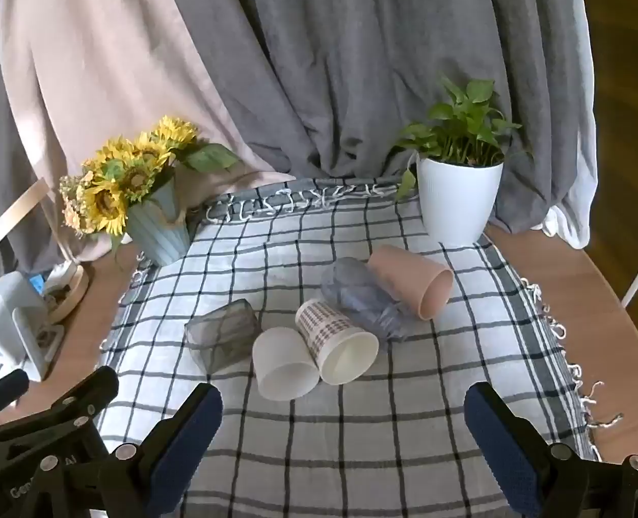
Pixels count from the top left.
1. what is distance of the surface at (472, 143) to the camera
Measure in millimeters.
420 millimeters
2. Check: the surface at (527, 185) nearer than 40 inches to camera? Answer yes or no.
Yes
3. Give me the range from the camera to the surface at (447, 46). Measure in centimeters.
39.0 centimeters
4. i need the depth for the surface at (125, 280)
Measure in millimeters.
590 millimeters
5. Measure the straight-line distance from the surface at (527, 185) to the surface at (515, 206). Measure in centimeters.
4.8 centimeters
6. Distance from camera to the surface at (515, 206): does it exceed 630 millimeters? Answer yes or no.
No
